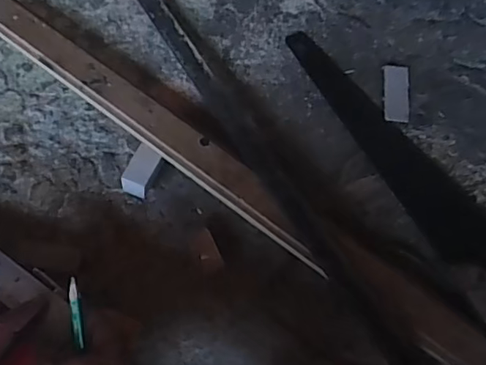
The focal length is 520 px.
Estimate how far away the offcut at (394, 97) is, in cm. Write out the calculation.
Edge pixels: (396, 65), (396, 123)
Physical size ≈ 7.3 cm
Apparent size = 123 − 65 = 58 px
Depth = focal length × physical size / apparent size = 520 × 7.3 / 58 = 65.4 cm
